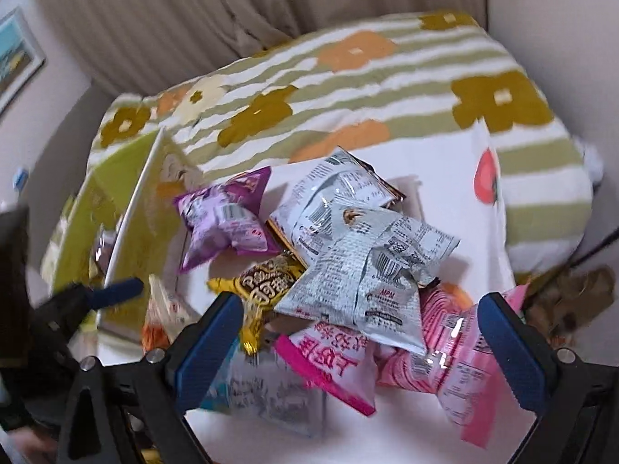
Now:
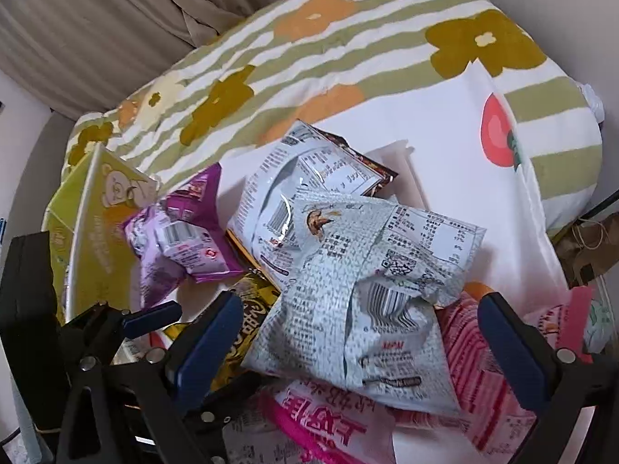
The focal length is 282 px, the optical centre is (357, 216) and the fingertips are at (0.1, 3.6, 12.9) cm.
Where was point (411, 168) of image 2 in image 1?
[418, 196]
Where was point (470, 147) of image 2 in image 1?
[464, 186]
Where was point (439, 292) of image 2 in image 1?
[421, 272]
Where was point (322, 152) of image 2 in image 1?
[356, 173]
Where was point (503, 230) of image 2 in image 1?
[478, 248]
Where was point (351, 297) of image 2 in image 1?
[368, 255]
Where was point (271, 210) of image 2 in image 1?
[313, 207]
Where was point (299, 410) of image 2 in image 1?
[310, 348]
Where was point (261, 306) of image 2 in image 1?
[290, 277]
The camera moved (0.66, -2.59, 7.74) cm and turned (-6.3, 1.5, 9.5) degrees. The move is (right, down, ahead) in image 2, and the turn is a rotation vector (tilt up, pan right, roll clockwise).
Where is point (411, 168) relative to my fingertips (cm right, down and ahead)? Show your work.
In image 1: (418, 196)
Lens distortion: too large to triangulate
Depth by eye ≈ 23.4 cm
Right of the camera ≈ 4.6 cm
Down from the camera ≈ -4.1 cm
Offset = (right, down, depth) - fingertips = (4.6, -4.1, 23.4) - (0.1, 3.6, 12.9) = (4.5, -7.7, 10.5) cm
If I closed now, would that point be between the fingertips? no
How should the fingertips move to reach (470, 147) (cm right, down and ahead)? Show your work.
In image 1: (464, 186)
Lens distortion: too large to triangulate
Depth by eye ≈ 22.6 cm
Right of the camera ≈ 9.8 cm
Down from the camera ≈ -6.0 cm
Offset = (right, down, depth) - fingertips = (9.8, -6.0, 22.6) - (0.1, 3.6, 12.9) = (9.7, -9.6, 9.7) cm
If I closed now, would that point be between the fingertips? no
